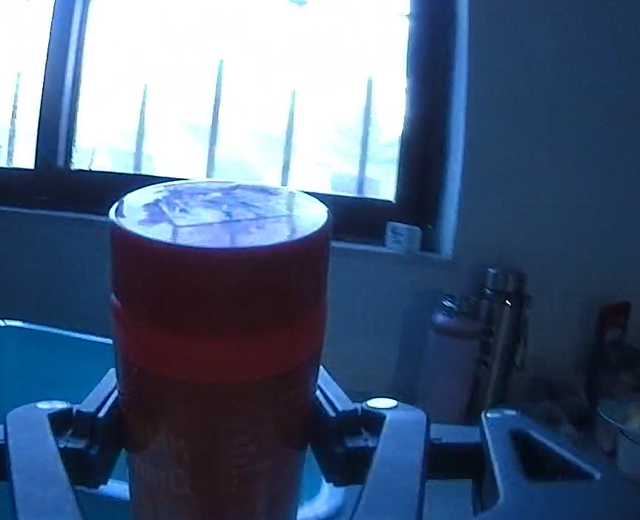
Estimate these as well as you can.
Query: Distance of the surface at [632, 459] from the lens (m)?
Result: 0.628 m
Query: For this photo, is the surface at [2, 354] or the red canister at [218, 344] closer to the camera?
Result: the red canister at [218, 344]
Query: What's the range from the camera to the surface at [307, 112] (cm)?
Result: 101.5 cm
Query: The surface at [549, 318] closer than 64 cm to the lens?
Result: no
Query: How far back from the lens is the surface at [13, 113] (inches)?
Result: 38.1 in
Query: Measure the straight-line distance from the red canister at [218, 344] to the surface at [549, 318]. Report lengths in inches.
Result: 35.5 in
